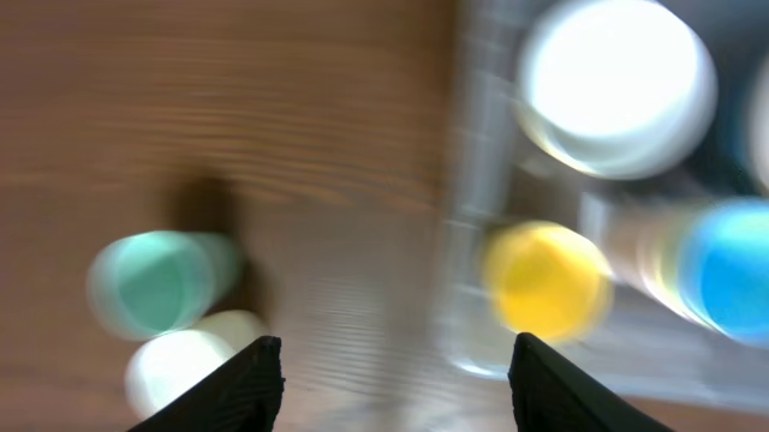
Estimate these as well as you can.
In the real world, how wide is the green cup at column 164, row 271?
The green cup at column 164, row 271: about 0.079 m.
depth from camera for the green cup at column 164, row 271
Roughly 0.313 m.
